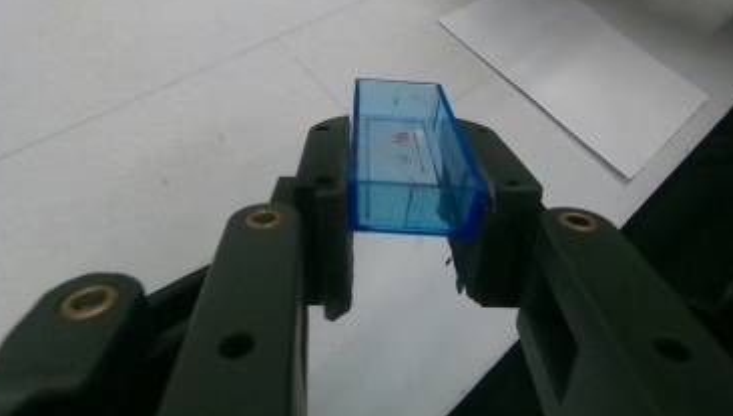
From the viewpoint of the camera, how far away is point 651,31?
302mm

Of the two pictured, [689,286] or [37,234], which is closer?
[37,234]

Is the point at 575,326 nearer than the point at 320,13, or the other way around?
the point at 575,326

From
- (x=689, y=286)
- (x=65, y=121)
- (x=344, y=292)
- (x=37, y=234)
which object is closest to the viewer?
(x=344, y=292)

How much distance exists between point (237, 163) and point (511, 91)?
0.161m

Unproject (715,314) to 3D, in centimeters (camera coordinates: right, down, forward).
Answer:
(5.5, 1.7, 6.9)

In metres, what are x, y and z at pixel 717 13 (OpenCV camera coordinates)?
(0.268, -0.149, 0.326)

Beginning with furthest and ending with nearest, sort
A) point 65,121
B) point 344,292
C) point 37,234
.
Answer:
1. point 65,121
2. point 37,234
3. point 344,292

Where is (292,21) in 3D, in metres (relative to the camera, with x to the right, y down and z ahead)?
(-0.044, -0.110, 0.254)

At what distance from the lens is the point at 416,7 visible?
277 mm

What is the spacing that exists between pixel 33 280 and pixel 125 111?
8.6cm

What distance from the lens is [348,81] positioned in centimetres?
23.9

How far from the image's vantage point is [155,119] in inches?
8.26

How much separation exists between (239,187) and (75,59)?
11.3 centimetres

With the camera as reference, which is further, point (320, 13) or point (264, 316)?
point (320, 13)

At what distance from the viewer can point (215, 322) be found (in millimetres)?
58

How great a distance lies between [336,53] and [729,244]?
0.245m

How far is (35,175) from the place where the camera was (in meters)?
0.188

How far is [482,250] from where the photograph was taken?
0.294ft

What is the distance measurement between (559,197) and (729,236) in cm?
10.9

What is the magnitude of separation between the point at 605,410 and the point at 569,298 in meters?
0.017

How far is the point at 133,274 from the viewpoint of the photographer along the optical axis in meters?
0.175

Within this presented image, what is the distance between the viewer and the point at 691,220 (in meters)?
0.247
